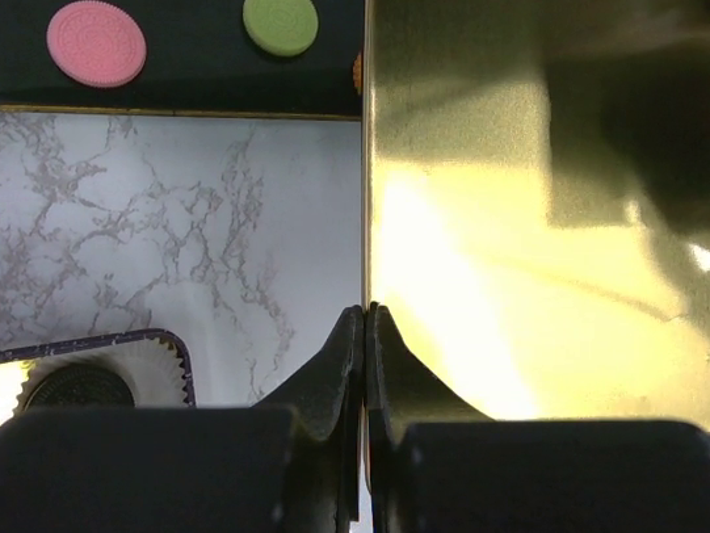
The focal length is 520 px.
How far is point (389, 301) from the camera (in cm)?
15.4
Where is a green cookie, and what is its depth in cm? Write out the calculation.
Position in the image: (280, 15)
Edges: (243, 18), (318, 18)
Size in pixels = 318 - 243 = 75 px
True size ≈ 4.5 cm
Distance from the camera = focal length × true size / size in pixels = 520 × 4.5 / 75 = 31.2 cm
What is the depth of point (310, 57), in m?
0.32
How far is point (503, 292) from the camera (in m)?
0.16
